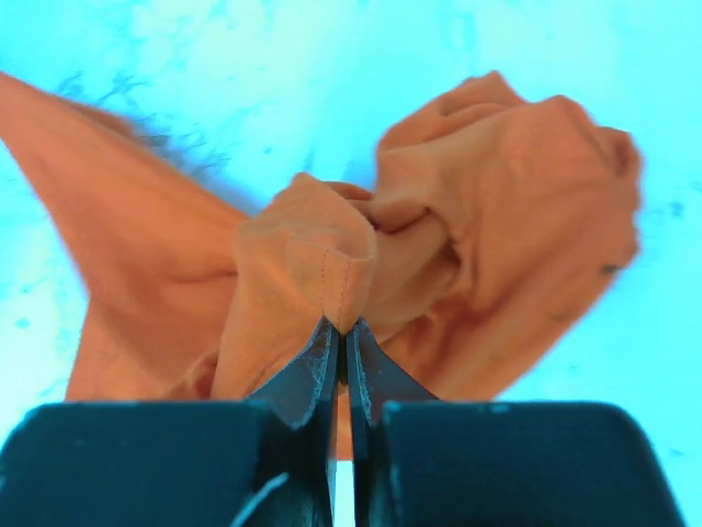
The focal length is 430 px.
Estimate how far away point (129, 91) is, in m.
0.310
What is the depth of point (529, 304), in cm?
24.5
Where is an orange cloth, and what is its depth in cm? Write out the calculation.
Position in the image: (494, 230)
Edge pixels: (63, 237), (636, 235)
Size in pixels = √((636 - 63)² + (237 - 235)²) = 573 px
True size ≈ 35.9 cm
Distance from the camera = focal length × true size / size in pixels = 430 × 35.9 / 573 = 26.9 cm
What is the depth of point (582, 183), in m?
0.244
